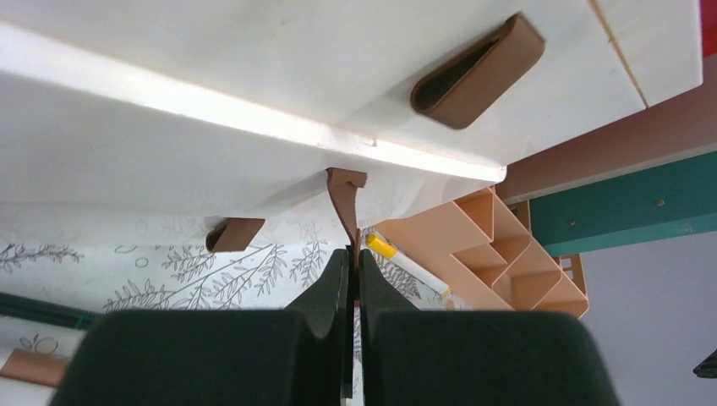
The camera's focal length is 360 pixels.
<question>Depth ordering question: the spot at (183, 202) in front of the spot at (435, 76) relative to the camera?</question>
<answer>no</answer>
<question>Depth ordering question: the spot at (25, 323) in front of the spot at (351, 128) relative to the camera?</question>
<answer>no</answer>
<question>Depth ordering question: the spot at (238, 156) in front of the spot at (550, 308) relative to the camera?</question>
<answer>yes</answer>
